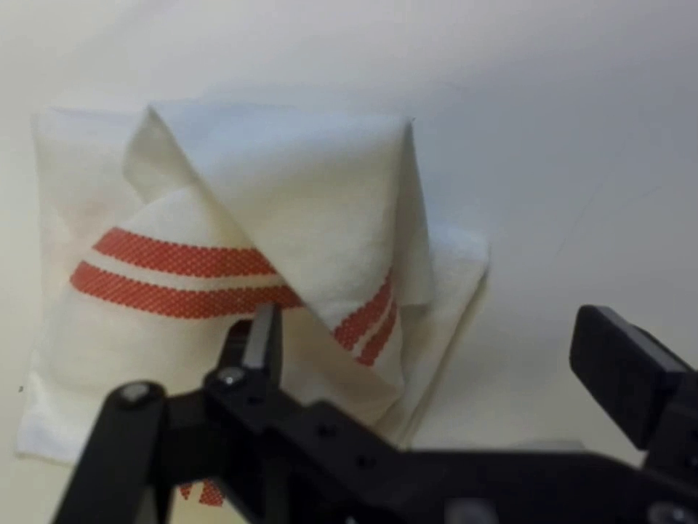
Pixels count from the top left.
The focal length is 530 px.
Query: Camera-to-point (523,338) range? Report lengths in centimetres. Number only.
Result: 22.8
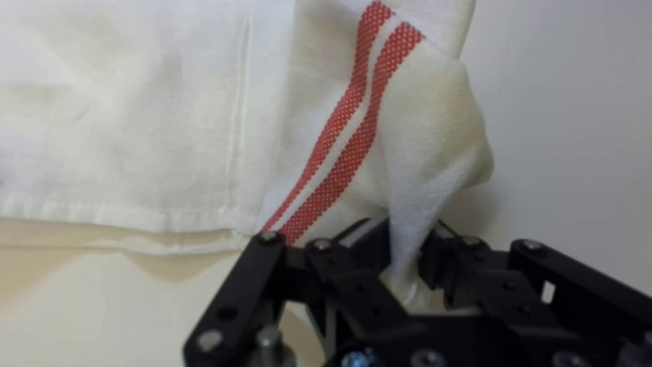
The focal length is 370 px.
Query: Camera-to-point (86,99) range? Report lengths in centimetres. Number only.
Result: 21.7
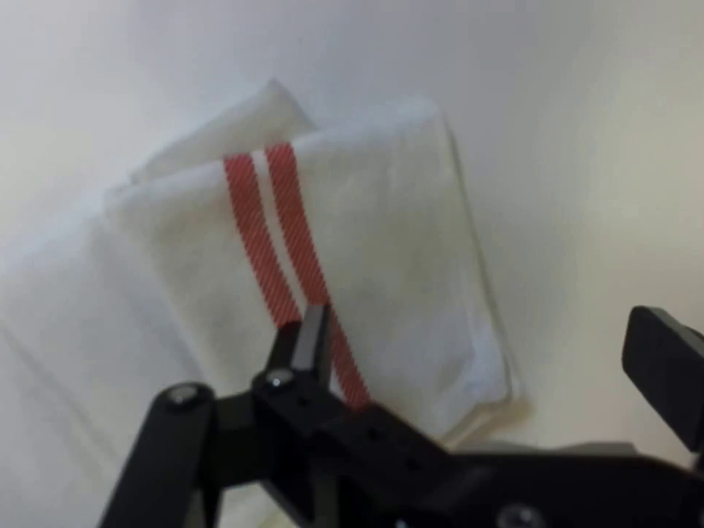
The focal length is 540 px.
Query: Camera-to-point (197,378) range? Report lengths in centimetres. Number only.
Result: 20.1
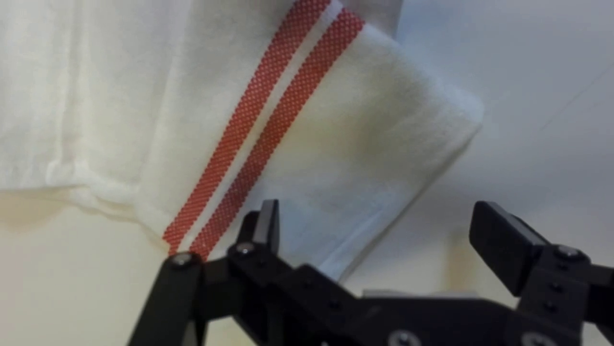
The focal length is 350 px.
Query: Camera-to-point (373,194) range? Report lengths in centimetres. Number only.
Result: 17.3
